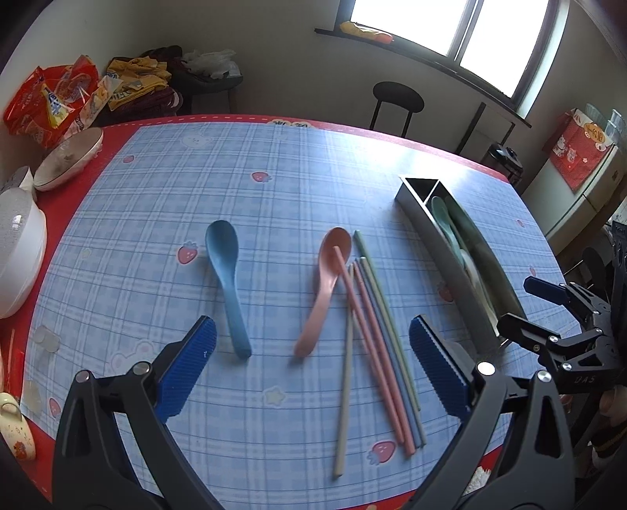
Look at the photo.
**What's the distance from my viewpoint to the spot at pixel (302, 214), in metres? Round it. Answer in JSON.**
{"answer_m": 0.31}

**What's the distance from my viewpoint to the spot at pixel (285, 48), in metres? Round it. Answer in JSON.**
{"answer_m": 0.80}

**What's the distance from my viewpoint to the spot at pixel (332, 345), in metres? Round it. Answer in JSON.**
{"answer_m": 0.22}

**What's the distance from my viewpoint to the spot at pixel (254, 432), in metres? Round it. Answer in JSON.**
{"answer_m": 0.16}

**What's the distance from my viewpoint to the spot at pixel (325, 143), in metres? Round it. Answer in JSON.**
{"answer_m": 0.43}

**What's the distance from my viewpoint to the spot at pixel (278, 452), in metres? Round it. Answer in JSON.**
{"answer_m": 0.15}

